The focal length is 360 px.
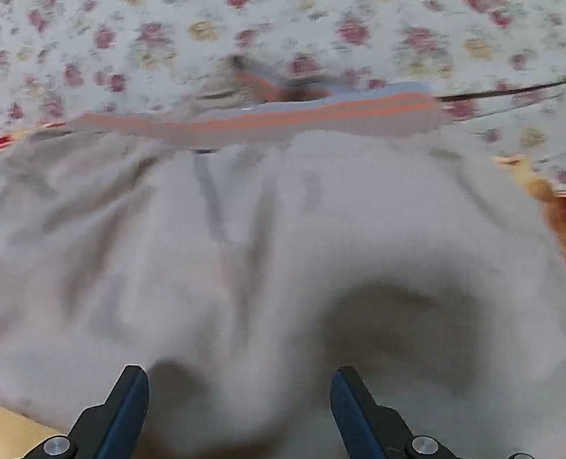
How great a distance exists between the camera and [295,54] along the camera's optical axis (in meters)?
0.302

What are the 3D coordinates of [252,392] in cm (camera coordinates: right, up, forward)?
(-1.0, -5.9, 12.3)

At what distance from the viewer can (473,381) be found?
0.124 metres

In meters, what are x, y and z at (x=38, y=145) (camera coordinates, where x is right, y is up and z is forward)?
(-0.185, 0.073, 0.232)

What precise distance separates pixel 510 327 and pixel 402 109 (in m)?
0.169

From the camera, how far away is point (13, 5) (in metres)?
0.332

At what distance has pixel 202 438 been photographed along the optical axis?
11.1 centimetres

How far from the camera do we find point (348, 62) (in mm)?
298

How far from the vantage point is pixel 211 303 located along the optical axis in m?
0.144

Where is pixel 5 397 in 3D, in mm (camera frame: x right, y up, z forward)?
(-128, -75, 119)

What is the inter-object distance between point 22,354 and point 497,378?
21.2 centimetres

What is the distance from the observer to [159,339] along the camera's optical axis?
134 mm

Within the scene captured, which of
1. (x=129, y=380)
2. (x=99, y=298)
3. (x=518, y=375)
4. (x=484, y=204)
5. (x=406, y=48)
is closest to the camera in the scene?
(x=129, y=380)

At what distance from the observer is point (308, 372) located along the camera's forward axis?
0.422 ft

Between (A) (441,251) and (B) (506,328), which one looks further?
(A) (441,251)

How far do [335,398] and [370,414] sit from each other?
2.4cm

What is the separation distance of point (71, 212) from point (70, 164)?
0.197 feet

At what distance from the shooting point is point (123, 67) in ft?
1.081

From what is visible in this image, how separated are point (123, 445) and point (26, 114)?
1.494 feet

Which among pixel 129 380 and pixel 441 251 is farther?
pixel 441 251

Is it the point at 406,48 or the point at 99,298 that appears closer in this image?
the point at 99,298

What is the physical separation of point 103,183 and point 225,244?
10.3cm

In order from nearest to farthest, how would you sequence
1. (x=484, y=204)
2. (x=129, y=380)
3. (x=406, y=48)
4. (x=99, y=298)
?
1. (x=129, y=380)
2. (x=99, y=298)
3. (x=484, y=204)
4. (x=406, y=48)
